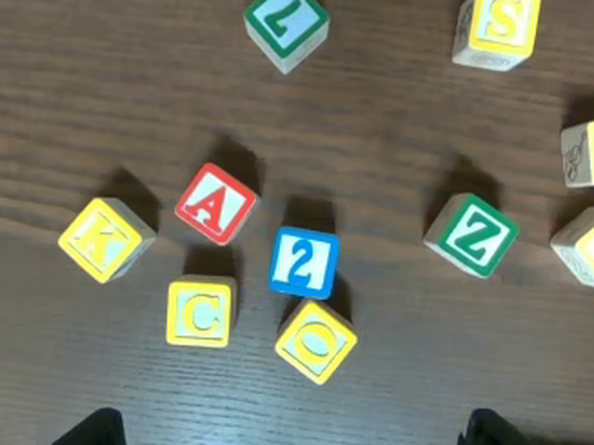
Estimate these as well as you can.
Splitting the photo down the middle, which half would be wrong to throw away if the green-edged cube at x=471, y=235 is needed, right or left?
Right.
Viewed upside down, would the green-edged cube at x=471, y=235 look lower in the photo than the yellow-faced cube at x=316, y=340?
Yes.
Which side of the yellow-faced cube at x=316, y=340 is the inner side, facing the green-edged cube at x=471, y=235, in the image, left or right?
Right.
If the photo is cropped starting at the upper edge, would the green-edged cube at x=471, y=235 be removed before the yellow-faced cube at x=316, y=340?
Yes.
